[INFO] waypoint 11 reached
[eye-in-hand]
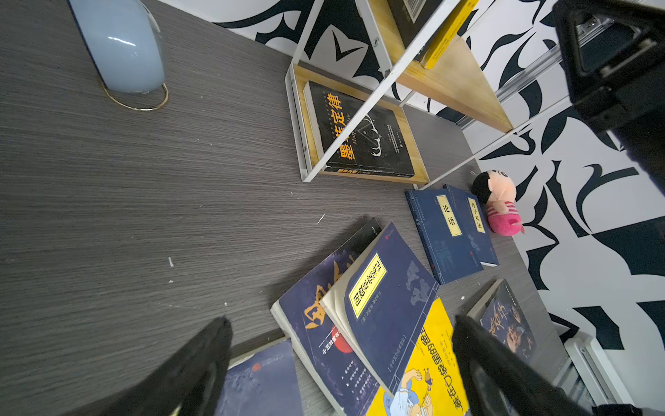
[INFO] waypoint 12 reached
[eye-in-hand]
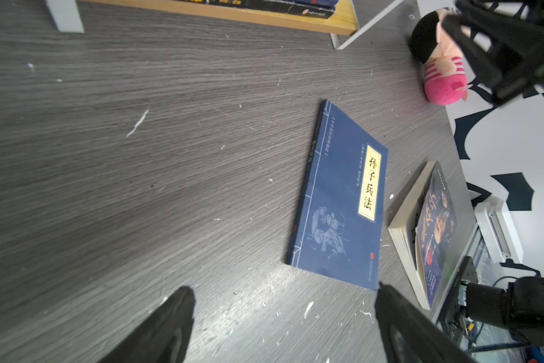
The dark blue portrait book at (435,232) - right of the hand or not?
yep
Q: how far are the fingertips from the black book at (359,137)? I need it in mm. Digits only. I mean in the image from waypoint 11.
344
